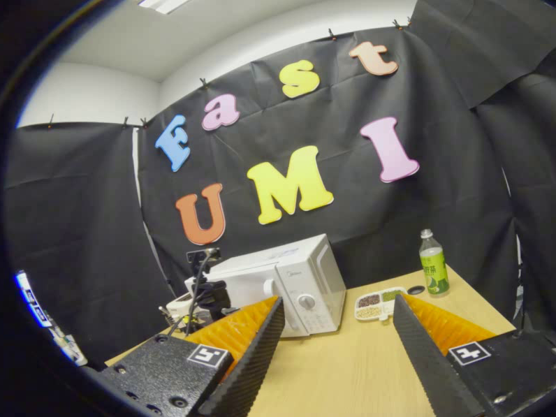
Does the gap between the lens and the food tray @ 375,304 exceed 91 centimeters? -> no
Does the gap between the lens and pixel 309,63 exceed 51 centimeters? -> yes
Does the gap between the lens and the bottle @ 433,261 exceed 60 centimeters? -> no
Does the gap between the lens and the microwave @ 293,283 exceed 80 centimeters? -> no
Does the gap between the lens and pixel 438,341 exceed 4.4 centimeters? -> yes
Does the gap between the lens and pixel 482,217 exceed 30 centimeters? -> yes
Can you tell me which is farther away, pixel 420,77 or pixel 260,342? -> pixel 420,77
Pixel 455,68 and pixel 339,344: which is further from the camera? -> pixel 455,68
